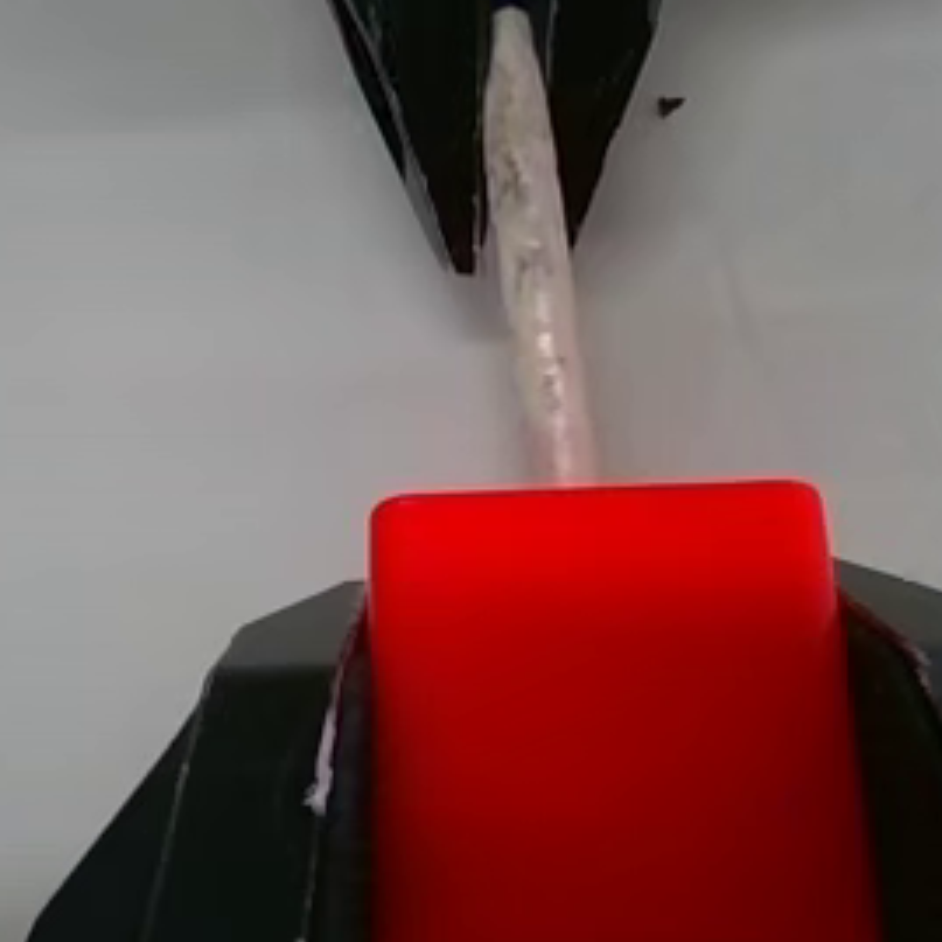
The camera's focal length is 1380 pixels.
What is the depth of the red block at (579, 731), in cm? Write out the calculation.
Real span ≈ 2.8 cm
Opposite edges: (376, 738), (849, 722)
Span in pixels = √((849 - 376)² + (738 - 722)²) = 473 px
Distance = focal length · real span / span in pixels = 1380 · 2.8 / 473 = 8.2 cm
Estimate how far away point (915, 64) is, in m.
0.117
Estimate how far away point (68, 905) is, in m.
0.066
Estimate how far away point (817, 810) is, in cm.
7.8
